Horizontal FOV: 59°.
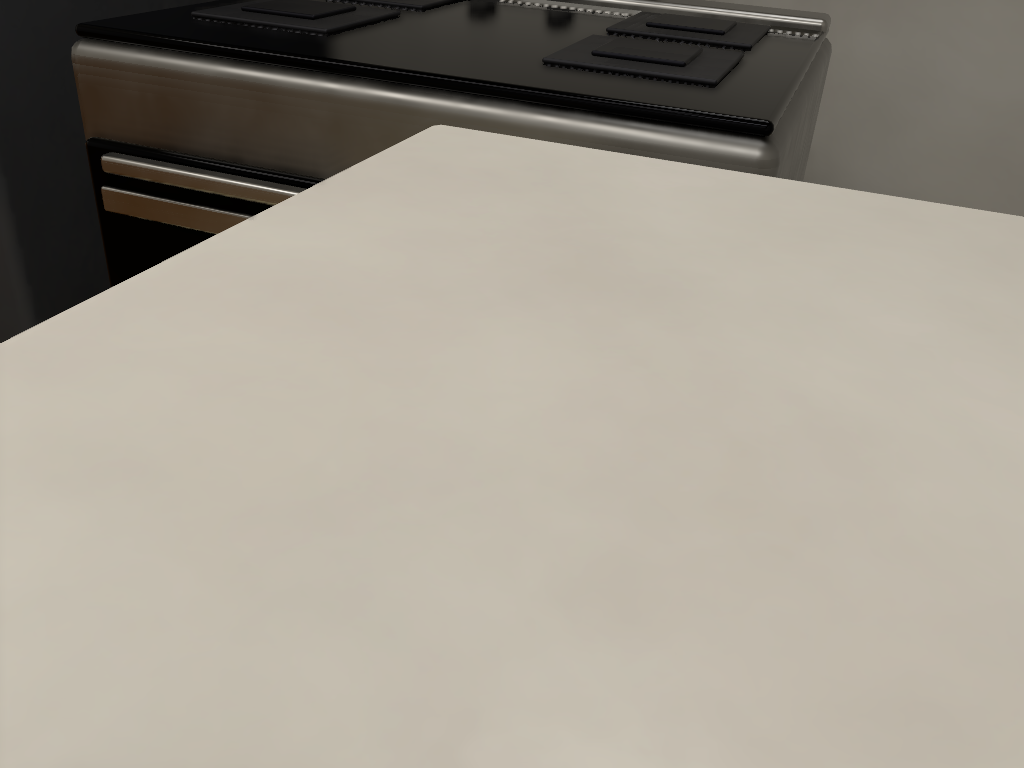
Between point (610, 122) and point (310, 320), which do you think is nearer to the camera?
point (310, 320)

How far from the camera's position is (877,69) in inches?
65.92

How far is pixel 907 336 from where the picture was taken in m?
0.414

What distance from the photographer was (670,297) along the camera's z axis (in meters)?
0.437

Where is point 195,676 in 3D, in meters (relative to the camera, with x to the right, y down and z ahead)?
(-0.077, 0.071, 0.223)

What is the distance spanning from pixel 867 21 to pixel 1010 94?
28.2 centimetres

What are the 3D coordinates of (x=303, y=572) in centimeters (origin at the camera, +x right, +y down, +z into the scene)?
(-5.9, 5.3, 25.7)

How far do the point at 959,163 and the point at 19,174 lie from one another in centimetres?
158.2

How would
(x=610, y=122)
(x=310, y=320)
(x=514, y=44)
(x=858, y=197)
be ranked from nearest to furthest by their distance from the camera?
(x=310, y=320) < (x=858, y=197) < (x=610, y=122) < (x=514, y=44)

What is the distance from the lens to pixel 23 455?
29.7cm

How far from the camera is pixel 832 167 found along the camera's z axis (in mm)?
1779

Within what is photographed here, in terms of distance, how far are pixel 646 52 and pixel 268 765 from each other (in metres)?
0.887

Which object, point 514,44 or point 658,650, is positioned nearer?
point 658,650

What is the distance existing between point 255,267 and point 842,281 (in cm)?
29.4

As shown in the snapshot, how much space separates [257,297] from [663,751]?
278 millimetres

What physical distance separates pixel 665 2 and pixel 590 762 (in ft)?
4.187

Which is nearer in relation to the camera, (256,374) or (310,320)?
(256,374)

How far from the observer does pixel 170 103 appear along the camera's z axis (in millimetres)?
960

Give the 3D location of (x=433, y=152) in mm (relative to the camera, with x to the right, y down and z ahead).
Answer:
(-54, -159, 627)

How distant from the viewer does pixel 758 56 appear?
1.036 meters

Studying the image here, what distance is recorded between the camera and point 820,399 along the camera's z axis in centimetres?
35.9

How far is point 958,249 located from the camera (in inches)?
20.41

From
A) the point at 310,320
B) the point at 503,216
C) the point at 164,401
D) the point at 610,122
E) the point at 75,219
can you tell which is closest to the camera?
the point at 164,401
